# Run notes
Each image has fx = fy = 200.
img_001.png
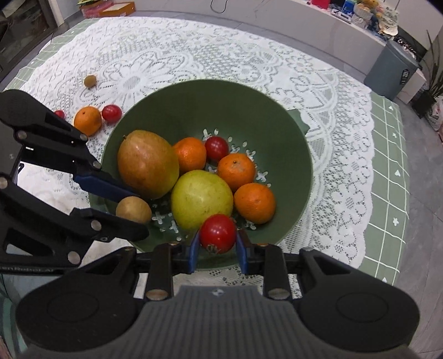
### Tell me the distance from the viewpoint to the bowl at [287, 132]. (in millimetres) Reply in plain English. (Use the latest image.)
About 208 mm.

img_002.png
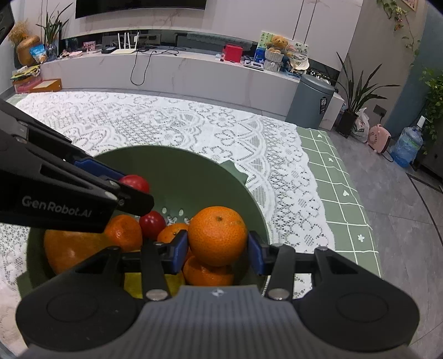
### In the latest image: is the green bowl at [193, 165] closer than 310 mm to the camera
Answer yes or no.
Yes.

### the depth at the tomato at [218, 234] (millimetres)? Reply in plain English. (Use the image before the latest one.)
Around 140 mm.

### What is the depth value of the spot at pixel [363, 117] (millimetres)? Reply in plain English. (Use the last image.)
1448 mm, roughly.

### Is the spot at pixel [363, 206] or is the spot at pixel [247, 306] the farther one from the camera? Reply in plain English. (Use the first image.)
The spot at pixel [363, 206] is the farther one.

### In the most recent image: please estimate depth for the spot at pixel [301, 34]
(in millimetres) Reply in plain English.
It's about 1229 mm away.

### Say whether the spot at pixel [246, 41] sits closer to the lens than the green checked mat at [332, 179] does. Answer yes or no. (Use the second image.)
No.

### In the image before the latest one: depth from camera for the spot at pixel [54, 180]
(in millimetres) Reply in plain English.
The camera is 250 mm from the spot at pixel [54, 180].

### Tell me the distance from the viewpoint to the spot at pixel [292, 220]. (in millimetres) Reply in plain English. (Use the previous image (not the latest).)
Close to 165 mm.

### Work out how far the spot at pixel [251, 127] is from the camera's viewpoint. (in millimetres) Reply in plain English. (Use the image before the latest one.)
Somewhere near 247 mm.

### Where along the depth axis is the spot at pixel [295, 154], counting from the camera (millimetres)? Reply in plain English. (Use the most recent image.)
That's 395 mm.

